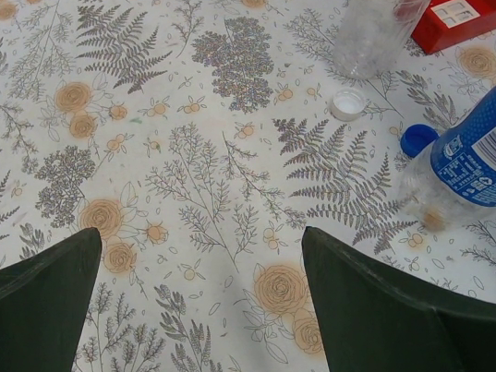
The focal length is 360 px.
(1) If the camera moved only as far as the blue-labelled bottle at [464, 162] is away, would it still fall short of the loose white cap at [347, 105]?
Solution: yes
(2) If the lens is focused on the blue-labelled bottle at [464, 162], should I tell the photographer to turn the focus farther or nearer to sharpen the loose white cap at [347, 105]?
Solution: farther
